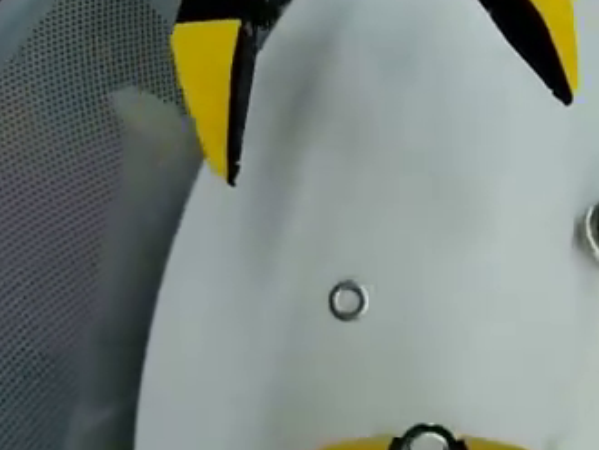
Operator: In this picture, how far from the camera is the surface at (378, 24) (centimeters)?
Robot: 24.9 centimeters
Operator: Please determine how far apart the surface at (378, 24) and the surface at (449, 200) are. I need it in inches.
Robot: 5.9 inches
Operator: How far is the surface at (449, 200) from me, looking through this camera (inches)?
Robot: 7.3 inches
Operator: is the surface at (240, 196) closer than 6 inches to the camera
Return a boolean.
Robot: false
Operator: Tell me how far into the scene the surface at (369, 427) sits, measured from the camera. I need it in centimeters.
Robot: 15.6 centimeters
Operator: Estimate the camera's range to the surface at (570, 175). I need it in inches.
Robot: 6.9 inches
